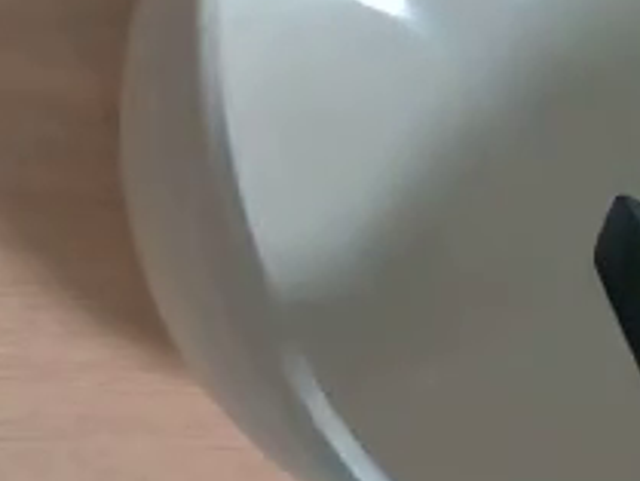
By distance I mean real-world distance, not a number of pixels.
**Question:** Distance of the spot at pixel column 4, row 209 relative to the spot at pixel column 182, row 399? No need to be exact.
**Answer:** About 46mm.

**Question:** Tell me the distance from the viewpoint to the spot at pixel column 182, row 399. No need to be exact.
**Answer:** About 176mm.

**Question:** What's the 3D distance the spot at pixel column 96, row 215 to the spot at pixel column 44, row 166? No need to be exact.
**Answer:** Estimated: 12mm.

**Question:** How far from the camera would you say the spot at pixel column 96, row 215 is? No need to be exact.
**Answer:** I'd estimate 167mm.

